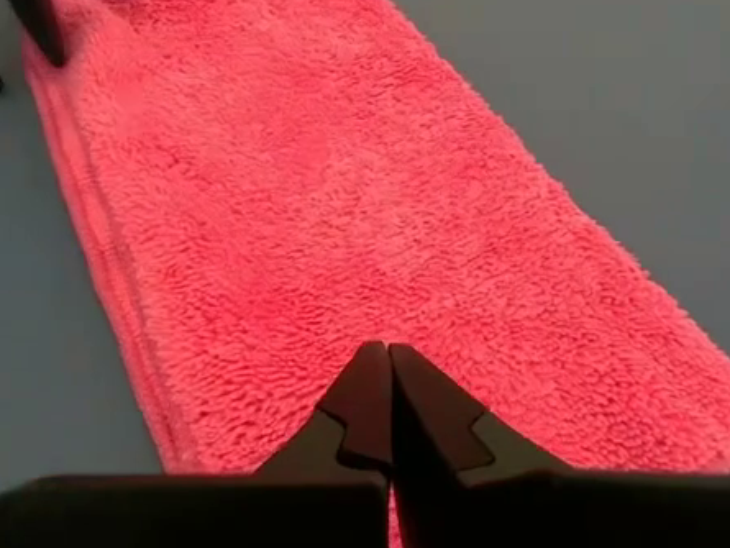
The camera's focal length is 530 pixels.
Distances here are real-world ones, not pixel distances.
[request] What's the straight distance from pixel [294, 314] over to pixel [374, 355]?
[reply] It's about 66 millimetres.
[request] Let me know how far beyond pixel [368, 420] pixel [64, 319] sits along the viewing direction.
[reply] Roughly 94 millimetres.
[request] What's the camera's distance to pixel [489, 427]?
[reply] 70 millimetres from the camera.
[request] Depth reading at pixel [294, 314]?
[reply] 159 millimetres from the camera.
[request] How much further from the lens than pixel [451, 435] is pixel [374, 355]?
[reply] My estimate is 29 millimetres.
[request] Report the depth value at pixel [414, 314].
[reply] Estimated at 164 millimetres.
